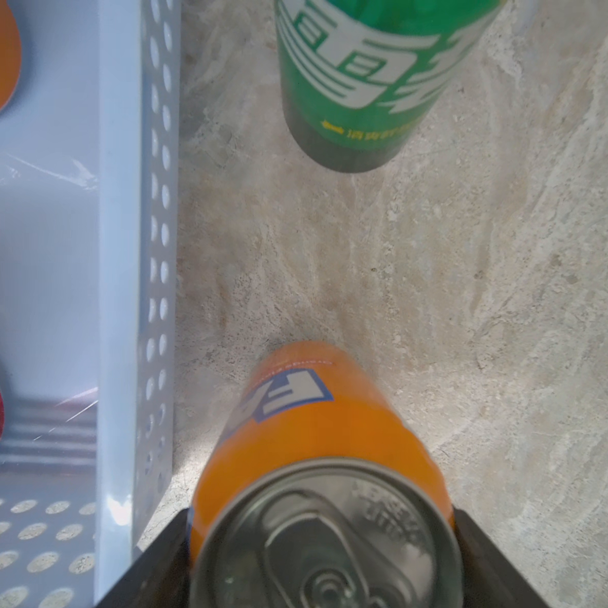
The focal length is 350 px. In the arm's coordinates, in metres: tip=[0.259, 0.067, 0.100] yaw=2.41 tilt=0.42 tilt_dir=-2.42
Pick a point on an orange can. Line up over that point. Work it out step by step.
Orange can: at (321, 512)
Where the gripper would land: (312, 422)
Error right in the picture ≈ -0.002 m
Error up in the picture ≈ 0.020 m (measured parallel to the ground, though from here the point appears below the landing spot)
Picture right, in the arm's axes = (cos(yaw), sin(yaw)) = (cos(2.41), sin(2.41)) = (-0.744, 0.668)
Picture up, in the arm's axes = (-sin(yaw), cos(yaw)) = (-0.668, -0.744)
Move = error right × picture right + error up × picture up = -0.002 × (-0.744, 0.668) + 0.020 × (-0.668, -0.744) = (-0.012, -0.016) m
Target = tip + move = (0.259, 0.067) + (-0.012, -0.016) = (0.247, 0.051) m
Distance to move = √((-0.012)² + (-0.016)²) = 0.02000 m
Lined up to begin with (within 0.02 m)? 0.02000 ≥ 0.02, so no
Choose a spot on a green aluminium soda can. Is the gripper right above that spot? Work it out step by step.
Green aluminium soda can: at (370, 56)
Where the gripper would land: (312, 422)
Error right in the picture ≈ 0.010 m
Error up in the picture ≈ 0.114 m
Picture right, in the arm's axes = (cos(yaw), sin(yaw)) = (cos(2.41), sin(2.41)) = (-0.744, 0.668)
Picture up, in the arm's axes = (-sin(yaw), cos(yaw)) = (-0.668, -0.744)
Move = error right × picture right + error up × picture up = 0.010 × (-0.744, 0.668) + 0.114 × (-0.668, -0.744) = (-0.084, -0.078) m
Target = tip + move = (0.259, 0.067) + (-0.084, -0.078) = (0.175, -0.011) m
Distance to move = √((-0.084)² + (-0.078)²) = 0.115 m
Lined up (within 0.02 m)? 0.115 ≥ 0.02, so no
